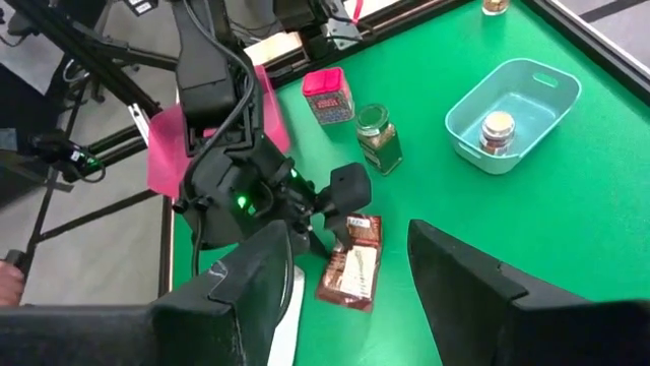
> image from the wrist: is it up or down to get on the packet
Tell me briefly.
Direction: down.
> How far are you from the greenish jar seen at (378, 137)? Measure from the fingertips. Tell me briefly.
I estimate 32.9 cm.
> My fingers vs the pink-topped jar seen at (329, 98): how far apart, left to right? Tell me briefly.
Something like 0.1 cm left.
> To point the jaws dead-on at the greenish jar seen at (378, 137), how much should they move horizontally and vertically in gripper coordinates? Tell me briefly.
Move 5.9 cm right and 4.1 cm down.
